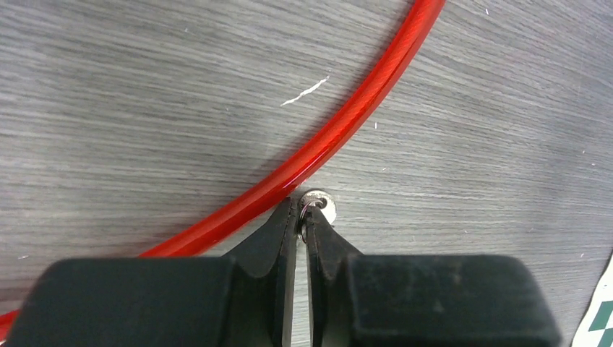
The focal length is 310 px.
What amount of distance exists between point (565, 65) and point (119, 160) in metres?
0.266

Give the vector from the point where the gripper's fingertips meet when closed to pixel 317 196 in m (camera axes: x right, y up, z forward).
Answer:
(0.009, 0.008, 0.005)

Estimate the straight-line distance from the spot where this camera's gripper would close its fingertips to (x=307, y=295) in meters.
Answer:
0.054

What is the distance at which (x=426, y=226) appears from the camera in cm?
19.4

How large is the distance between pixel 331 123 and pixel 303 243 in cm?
6.3

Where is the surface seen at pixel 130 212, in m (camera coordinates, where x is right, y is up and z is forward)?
(-0.071, -0.016, 0.126)

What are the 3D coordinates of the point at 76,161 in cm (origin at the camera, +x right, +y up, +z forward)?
(-8.5, 0.5, 11.4)

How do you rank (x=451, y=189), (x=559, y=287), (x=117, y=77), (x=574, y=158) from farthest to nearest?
(x=559, y=287)
(x=574, y=158)
(x=451, y=189)
(x=117, y=77)

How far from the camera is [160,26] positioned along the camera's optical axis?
0.370ft

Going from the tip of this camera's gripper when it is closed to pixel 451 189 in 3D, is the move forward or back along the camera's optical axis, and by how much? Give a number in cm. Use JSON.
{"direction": "forward", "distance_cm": 4.5}

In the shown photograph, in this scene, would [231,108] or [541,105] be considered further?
[541,105]

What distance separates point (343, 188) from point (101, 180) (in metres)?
0.107

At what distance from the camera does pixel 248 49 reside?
0.127 metres

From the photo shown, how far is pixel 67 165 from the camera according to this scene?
0.113 meters

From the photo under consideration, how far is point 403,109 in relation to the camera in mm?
164

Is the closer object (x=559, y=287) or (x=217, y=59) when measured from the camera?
(x=217, y=59)

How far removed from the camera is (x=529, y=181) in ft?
0.731

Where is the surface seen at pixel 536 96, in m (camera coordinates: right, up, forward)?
(0.150, 0.051, 0.201)

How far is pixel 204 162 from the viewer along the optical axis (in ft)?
0.432

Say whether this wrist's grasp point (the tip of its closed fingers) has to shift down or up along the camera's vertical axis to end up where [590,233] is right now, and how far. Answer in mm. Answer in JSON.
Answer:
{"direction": "down", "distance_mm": 35}

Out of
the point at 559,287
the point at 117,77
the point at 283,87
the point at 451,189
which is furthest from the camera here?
the point at 559,287

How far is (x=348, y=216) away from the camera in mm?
169

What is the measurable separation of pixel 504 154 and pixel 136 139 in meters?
0.213

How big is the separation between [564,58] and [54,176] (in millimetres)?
285

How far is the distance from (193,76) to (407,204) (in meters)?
0.133

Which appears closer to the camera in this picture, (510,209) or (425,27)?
(425,27)

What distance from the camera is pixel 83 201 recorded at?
0.388 feet
